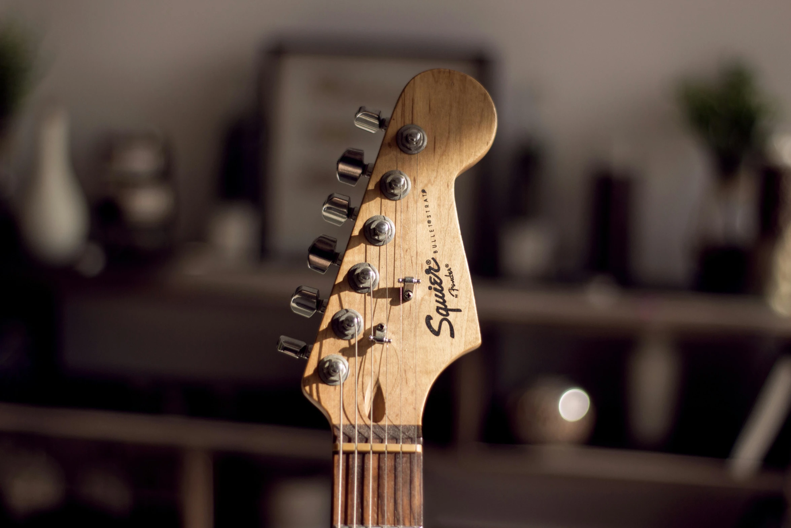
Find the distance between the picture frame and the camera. 161 centimeters
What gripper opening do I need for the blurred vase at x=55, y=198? 10 centimeters
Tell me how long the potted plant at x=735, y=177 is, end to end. 36 centimeters
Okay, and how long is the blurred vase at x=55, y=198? 26 centimeters
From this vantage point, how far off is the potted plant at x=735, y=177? 148 centimeters
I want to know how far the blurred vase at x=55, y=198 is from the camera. 156 centimeters
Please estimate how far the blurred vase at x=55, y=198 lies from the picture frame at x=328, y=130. 47 centimeters
